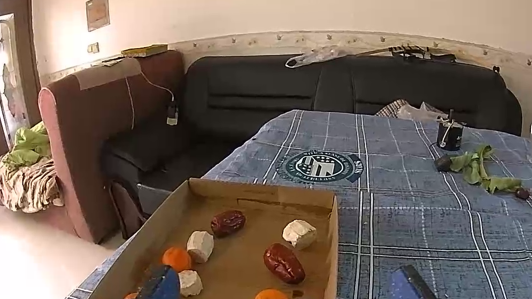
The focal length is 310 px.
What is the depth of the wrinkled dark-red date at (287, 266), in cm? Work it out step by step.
Actual size ≈ 4.8 cm
Endpoints: (268, 247), (301, 281)
Size in the image = √((301 - 268)² + (281 - 247)²) = 47 px
Distance = focal length × actual size / size in the image = 310 × 4.8 / 47 = 31.7 cm
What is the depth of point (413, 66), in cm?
133.7
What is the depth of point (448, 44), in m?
1.355
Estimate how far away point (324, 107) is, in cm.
144.7
